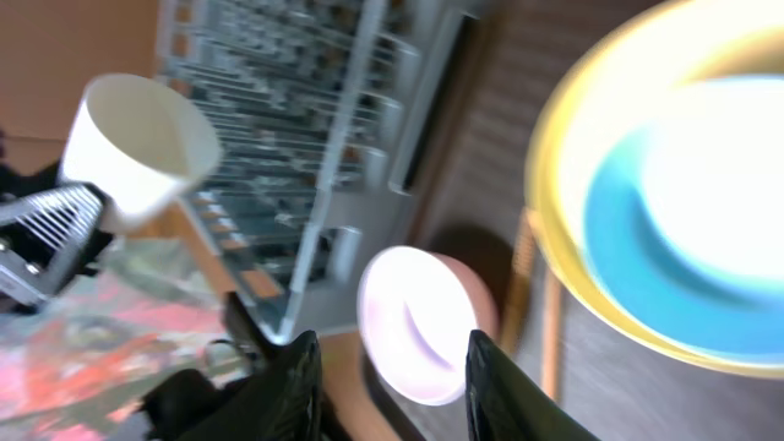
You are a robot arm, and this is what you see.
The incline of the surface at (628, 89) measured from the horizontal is 32 deg.
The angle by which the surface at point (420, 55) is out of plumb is 11 deg.
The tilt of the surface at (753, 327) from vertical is 13 deg.
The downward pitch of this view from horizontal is 44 deg.
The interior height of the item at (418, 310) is 41 mm.
